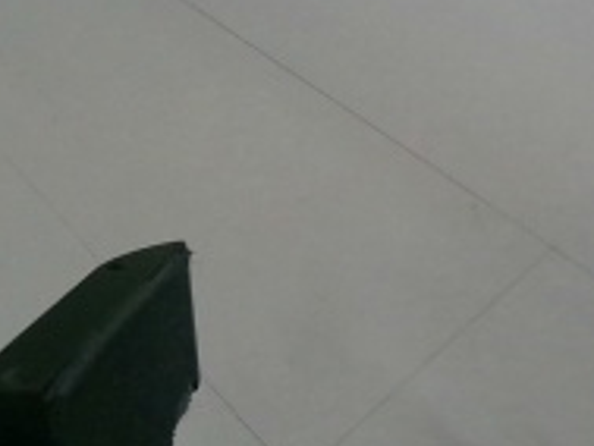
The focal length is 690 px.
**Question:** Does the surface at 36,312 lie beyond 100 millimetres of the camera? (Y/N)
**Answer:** Y

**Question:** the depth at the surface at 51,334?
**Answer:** 7.9 centimetres

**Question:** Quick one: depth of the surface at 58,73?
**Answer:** 26.8 centimetres

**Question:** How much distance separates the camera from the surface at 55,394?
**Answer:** 6.8 centimetres

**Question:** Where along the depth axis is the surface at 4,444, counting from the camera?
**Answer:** 6.9 centimetres

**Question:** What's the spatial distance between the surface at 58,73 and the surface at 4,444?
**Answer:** 22.0 centimetres

